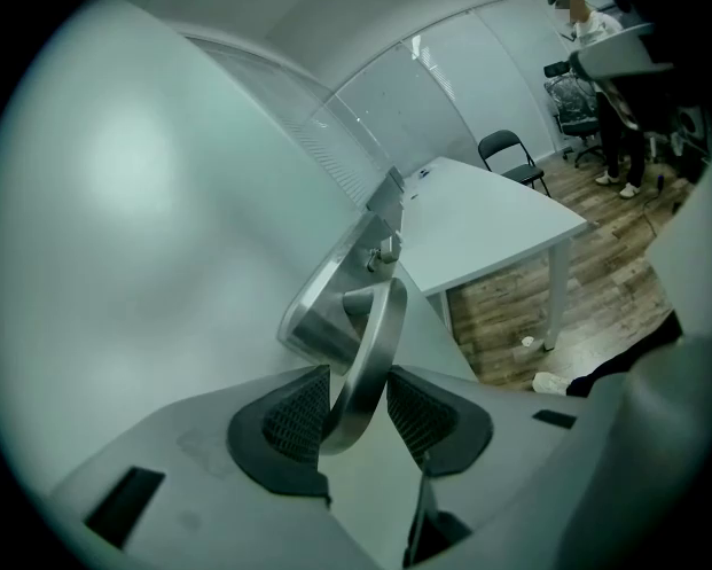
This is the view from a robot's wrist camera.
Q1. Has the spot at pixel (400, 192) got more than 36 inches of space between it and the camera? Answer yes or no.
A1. yes

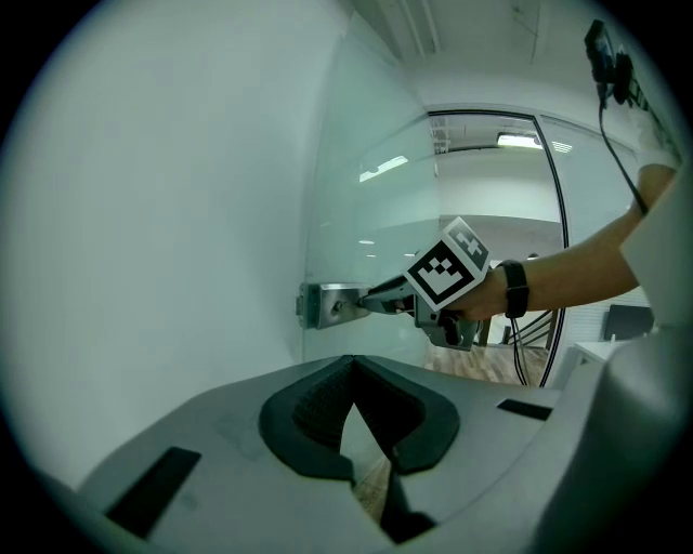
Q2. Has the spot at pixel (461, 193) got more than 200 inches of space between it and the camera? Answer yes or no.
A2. no

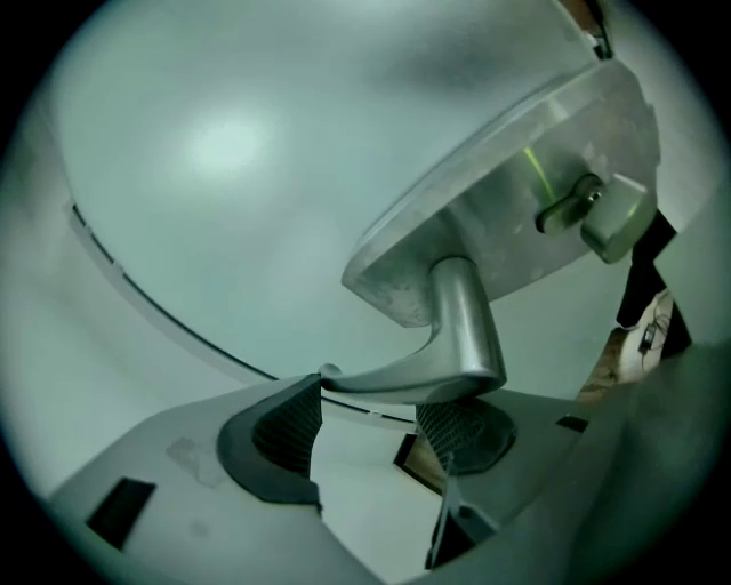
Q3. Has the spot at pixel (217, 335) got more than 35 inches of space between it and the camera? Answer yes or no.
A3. no

